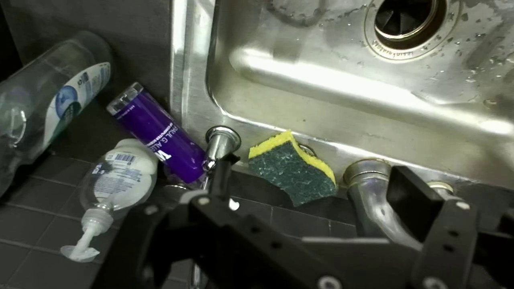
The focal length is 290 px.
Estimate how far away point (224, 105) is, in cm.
36.7
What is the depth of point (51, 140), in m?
0.26
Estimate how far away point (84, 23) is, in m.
0.31
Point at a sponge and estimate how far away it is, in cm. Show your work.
Position in the image: (297, 171)
Edge pixels: (262, 142), (321, 197)
Size in the image = √((321 − 262)² + (197 − 142)²) = 81 px
Physical size ≈ 11.1 cm
Depth = focal length × physical size / size in the image = 290 × 11.1 / 81 = 39.7 cm
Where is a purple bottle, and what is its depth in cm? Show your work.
Position in the image: (134, 107)
Edge pixels: (121, 94), (201, 175)
Size in the image = √((201 − 121)² + (175 − 94)²) = 114 px
Physical size ≈ 13.1 cm
Depth = focal length × physical size / size in the image = 290 × 13.1 / 114 = 33.3 cm
